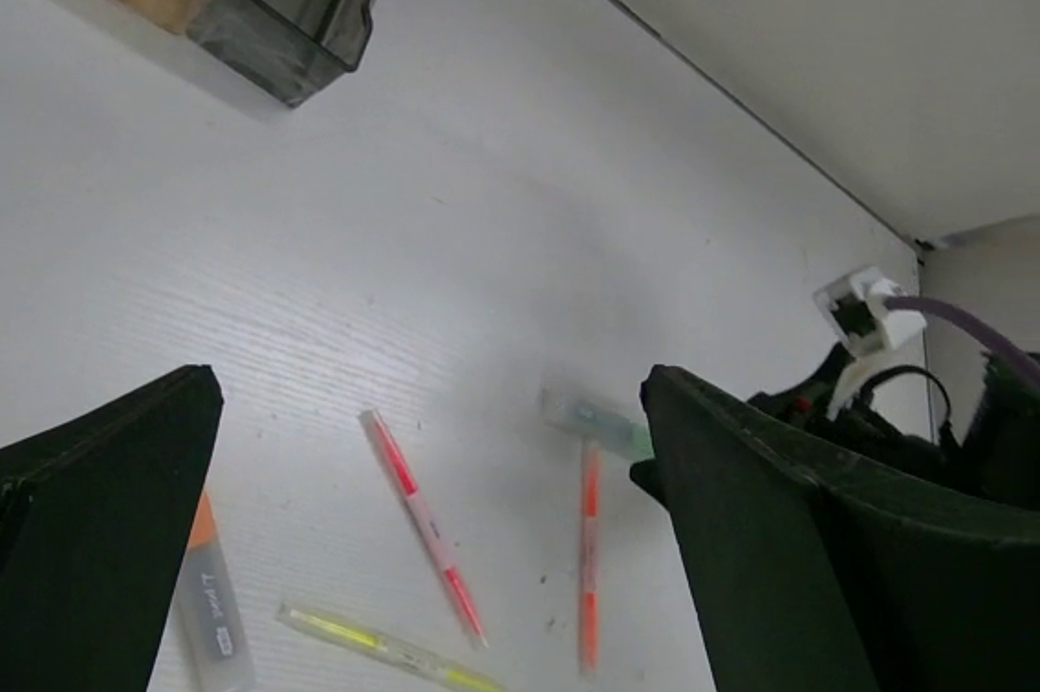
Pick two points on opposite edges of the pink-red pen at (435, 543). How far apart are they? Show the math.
Real size ≈ 15.3 cm
Edge pixels: (368, 410), (486, 644)
Size in pixels = √((486 − 368)² + (644 − 410)²) = 262 px
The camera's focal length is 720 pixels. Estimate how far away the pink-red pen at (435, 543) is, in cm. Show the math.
Distance from the camera = focal length × real size / size in pixels = 720 × 15.3 / 262 = 42.0 cm
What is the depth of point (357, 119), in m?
0.448
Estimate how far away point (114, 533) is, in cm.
10.6
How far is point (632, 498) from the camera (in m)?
0.513
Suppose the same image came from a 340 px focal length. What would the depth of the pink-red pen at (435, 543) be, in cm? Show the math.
Distance from the camera = focal length × real size / size in pixels = 340 × 15.3 / 262 = 19.9 cm
